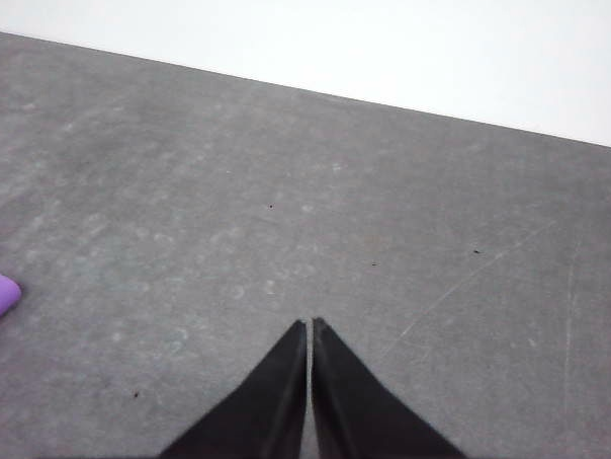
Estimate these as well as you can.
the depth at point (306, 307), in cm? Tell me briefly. 41.1 cm.
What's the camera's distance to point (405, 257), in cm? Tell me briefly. Point (405, 257) sits about 46.7 cm away.
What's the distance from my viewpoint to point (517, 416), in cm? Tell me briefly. It's roughly 35.2 cm from the lens.
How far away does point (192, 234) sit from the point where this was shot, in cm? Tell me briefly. Point (192, 234) sits about 46.7 cm away.
